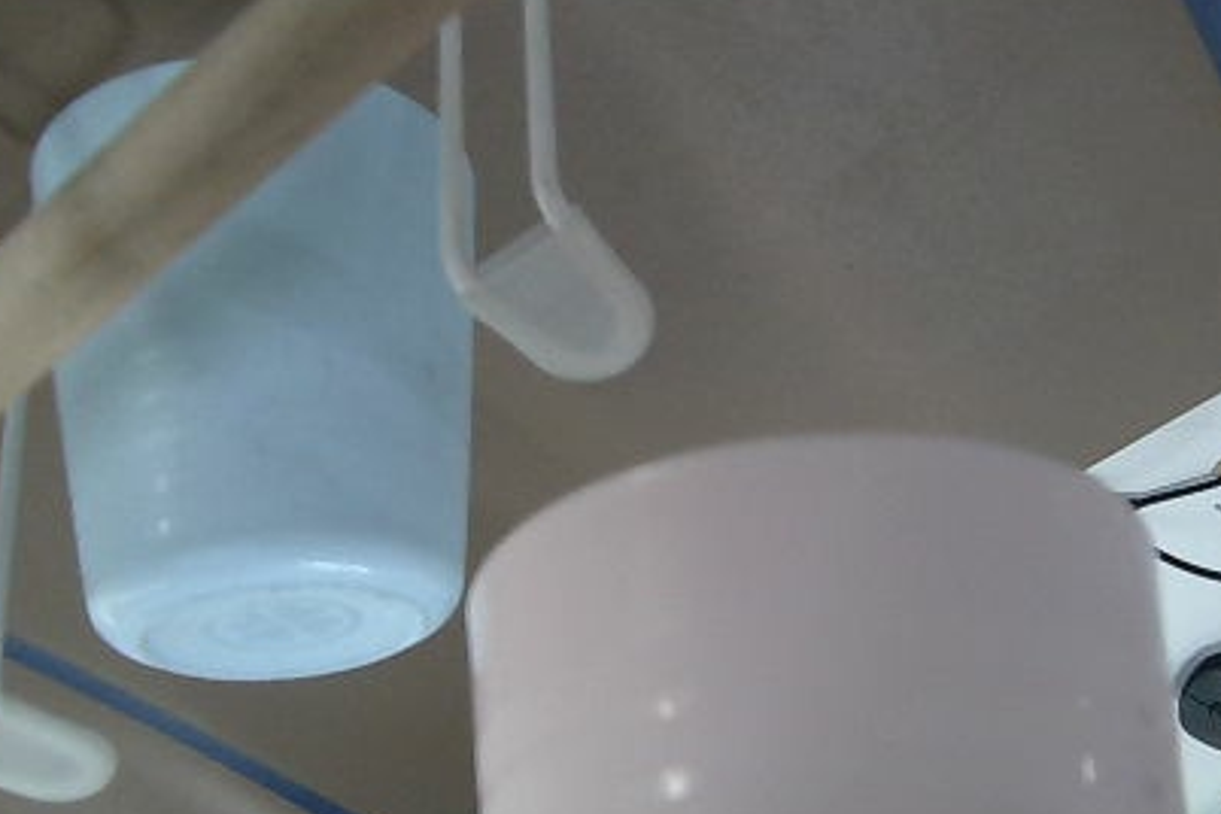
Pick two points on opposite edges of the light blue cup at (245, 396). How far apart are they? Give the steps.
Physical size ~ 6.3 cm
Endpoints: (63, 423), (469, 364)
Size in the image = sqrt((469 - 63)**2 + (423 - 364)**2) = 410 px
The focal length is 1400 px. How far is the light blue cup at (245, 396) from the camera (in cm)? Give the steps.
Depth = focal length * physical size / size in the image = 1400 * 6.3 / 410 = 21.5 cm
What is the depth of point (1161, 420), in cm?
46.1
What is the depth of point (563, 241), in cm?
18.0
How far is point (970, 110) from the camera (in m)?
0.364
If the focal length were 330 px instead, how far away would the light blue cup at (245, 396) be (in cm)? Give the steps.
Depth = focal length * physical size / size in the image = 330 * 6.3 / 410 = 5.1 cm
